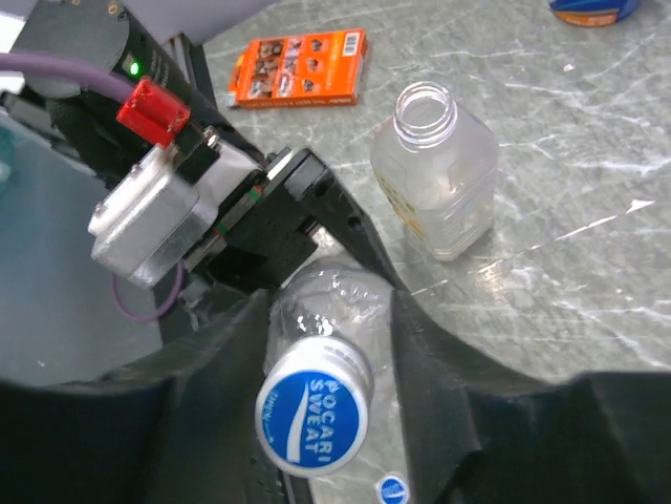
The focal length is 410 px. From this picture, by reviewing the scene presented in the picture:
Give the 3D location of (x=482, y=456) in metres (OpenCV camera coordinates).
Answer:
(0.019, 0.028, 0.056)

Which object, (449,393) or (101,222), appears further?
(101,222)

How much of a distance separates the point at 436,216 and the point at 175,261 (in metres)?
0.22

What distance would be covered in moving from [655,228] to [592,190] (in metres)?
0.07

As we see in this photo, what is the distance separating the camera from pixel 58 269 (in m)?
0.63

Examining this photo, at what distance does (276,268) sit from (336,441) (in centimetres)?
14.9

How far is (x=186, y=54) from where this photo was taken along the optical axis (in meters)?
0.66

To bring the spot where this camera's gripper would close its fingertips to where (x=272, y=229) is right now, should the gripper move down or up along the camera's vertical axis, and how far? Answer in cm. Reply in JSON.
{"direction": "up", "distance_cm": 2.9}

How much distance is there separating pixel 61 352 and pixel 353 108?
536 mm

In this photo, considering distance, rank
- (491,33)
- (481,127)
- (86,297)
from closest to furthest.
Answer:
(481,127)
(491,33)
(86,297)

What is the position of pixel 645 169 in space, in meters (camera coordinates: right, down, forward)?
(0.308, -0.081, 0.416)

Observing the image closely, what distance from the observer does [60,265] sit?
0.63m

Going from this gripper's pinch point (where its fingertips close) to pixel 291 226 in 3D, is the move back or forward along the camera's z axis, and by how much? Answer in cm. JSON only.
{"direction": "forward", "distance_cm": 7.7}

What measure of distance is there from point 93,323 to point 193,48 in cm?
45.6

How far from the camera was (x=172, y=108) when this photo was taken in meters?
0.14

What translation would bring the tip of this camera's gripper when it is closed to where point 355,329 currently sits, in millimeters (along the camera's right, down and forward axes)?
(10, 10, -2)

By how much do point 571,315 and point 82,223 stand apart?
0.68 meters

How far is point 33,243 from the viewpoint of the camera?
0.66 m

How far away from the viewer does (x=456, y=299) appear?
0.44 metres

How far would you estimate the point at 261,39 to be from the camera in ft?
2.06

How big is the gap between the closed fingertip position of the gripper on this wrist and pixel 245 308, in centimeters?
3.6

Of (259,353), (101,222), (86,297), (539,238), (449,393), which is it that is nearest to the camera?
(449,393)

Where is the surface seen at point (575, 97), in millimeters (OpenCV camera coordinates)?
(259, -170, 457)

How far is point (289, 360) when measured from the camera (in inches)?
4.24

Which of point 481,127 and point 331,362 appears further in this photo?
point 481,127

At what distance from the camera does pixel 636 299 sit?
0.39 m

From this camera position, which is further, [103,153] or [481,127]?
[481,127]
